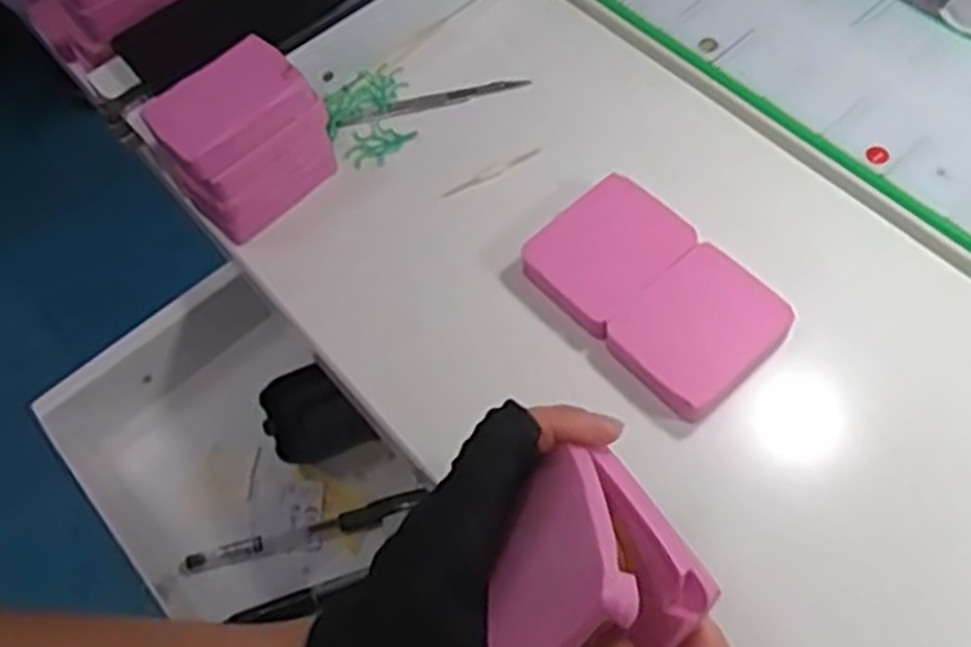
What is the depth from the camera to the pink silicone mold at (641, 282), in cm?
42.8
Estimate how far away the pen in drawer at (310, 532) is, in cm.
49.6
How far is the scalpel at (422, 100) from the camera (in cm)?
51.4
